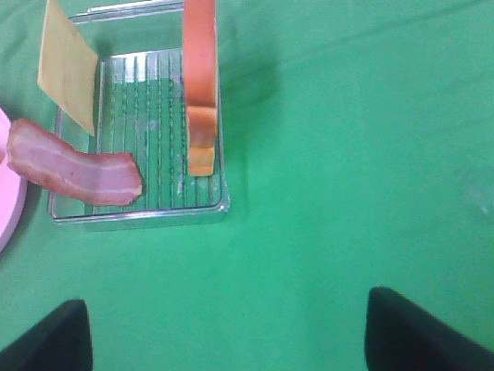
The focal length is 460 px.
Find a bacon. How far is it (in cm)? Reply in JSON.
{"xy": [100, 180], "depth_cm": 38.1}
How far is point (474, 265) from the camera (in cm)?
33.9
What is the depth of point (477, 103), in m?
0.381
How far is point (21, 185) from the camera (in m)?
0.381
